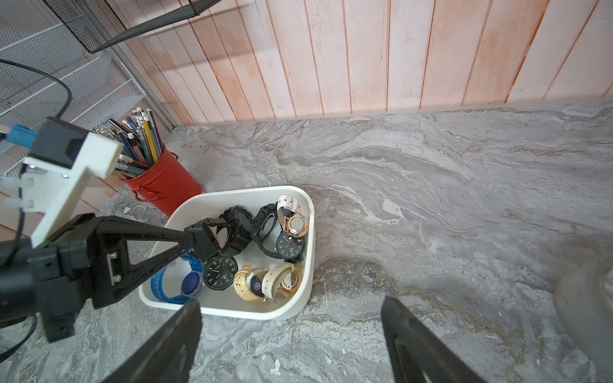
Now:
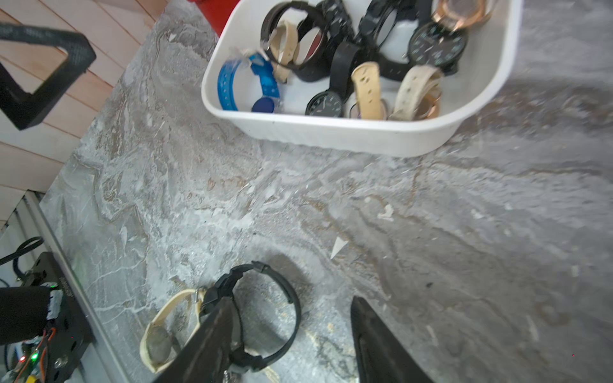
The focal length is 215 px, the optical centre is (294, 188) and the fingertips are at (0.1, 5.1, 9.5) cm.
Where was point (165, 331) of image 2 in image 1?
out of view
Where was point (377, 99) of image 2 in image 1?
[248, 293]
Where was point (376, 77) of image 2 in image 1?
[244, 282]
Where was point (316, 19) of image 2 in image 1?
[225, 223]
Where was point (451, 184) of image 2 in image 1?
[313, 337]
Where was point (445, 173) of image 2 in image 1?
[309, 328]
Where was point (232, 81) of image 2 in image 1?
[161, 280]
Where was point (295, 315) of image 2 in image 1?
out of view
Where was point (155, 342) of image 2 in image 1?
out of view
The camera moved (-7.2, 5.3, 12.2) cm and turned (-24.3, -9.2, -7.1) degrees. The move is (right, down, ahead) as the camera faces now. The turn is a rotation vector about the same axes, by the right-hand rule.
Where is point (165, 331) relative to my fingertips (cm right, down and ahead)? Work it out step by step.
In image 1: out of view, so can't triangulate
Depth by eye ≈ 22.3 cm
Right of the camera ≈ -13.3 cm
Down from the camera ≈ 13.9 cm
Offset = (right, down, depth) - fingertips = (-13.3, 13.9, 22.3) - (0.1, 5.1, 9.5) = (-13.4, 8.8, 12.8) cm
Would closing now pinch that exact spot? no
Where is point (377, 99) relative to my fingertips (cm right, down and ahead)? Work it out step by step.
In image 1: (248, 293)
Lens distortion: small
Without the rotation = (248, 293) rotated by (24.3, 9.2, 7.1) degrees = (280, 190)
Disparity in x = 280 - 377 = -97 px
Pixels from centre = 280 - 294 = -14 px
Depth = (focal length · move right - pixels from centre · move ahead) / disparity = (215 · (-7.2) - (-14) · 12.2) / (-97) = (-1548 - (-170.8)) / (-97) = -1377.2 / (-97) = 14.2 cm
Right of the camera ≈ 5.6 cm
Down from the camera ≈ -5.5 cm
Offset = (right, down, depth) - fingertips = (5.6, -5.5, 14.2) - (0.1, 5.1, 9.5) = (5.5, -10.6, 4.7) cm
Would closing now pinch that exact spot? no
